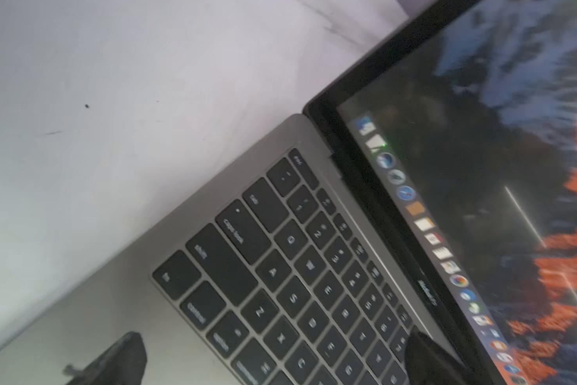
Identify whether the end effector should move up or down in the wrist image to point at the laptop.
up
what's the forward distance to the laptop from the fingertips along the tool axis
about 2.7 inches
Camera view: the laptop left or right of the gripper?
right
